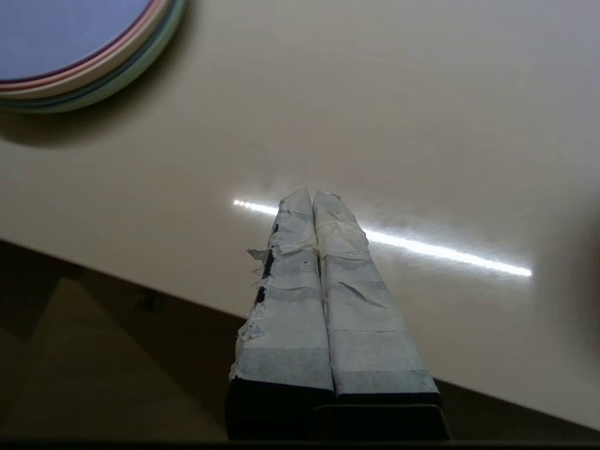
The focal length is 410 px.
depth of the point at column 586, row 221 (inches) ... 9.6
estimated depth of the stacked pastel plates @ column 34, row 50 (inches) ... 10.7
distance camera to the point at column 225, row 145 (inches) ... 11.0
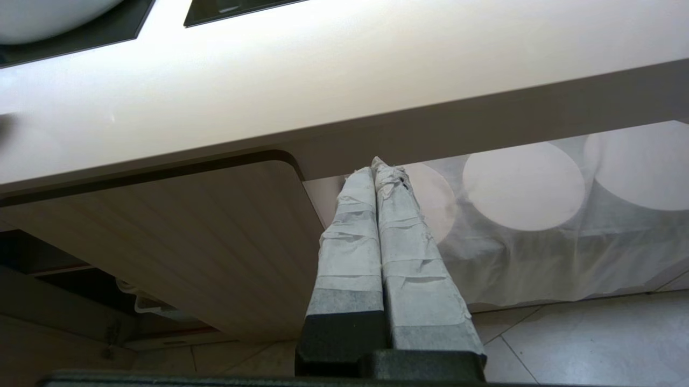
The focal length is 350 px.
depth of the point at column 57, row 116 (inches) ... 17.8
estimated depth of the closed door @ column 188, row 236 (inches) ... 20.6
distance camera to the point at column 22, row 335 (inches) ... 32.5
